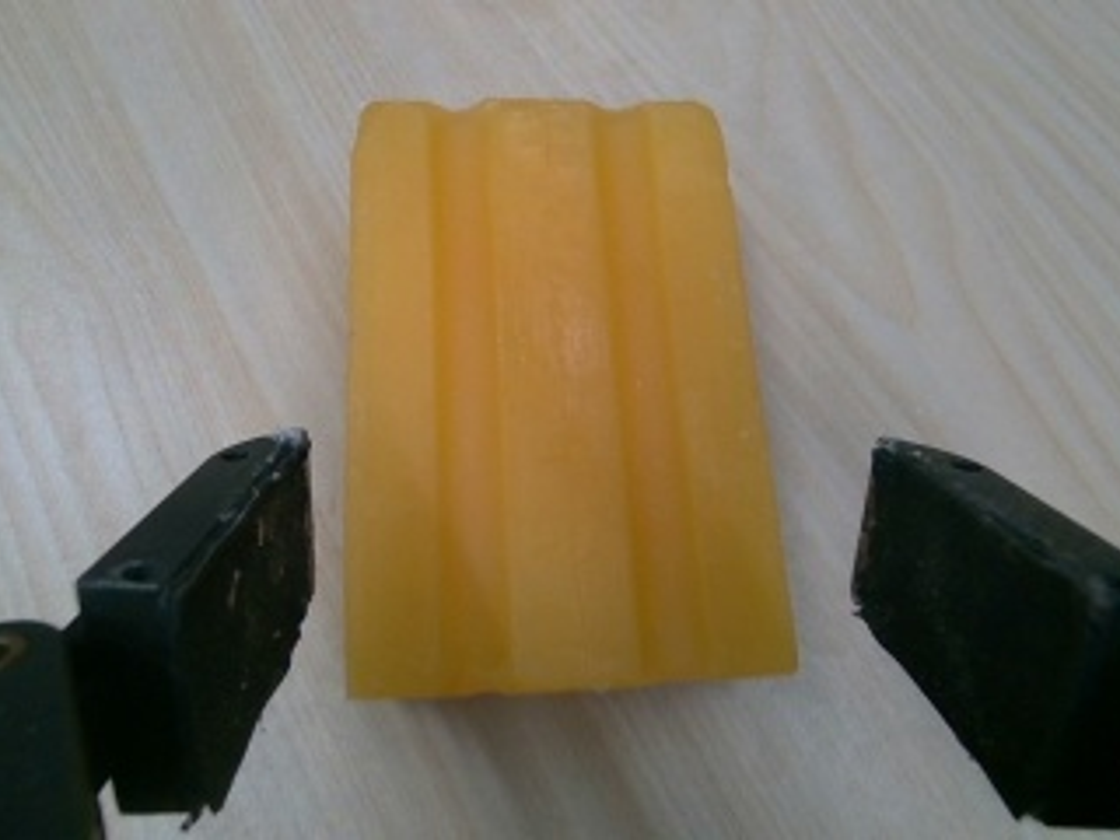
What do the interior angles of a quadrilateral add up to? They add up to 360 degrees.
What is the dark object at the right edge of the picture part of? Gripper
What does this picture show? A yellow-orange ridged block lies on a pale wood-grain surface between the two black jaws of a gripper.
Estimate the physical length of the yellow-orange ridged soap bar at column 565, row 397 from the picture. ~10.6 centimetres.
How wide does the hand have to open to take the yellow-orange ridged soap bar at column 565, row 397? ~7.0 centimetres.
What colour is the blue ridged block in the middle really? Yellow-orange
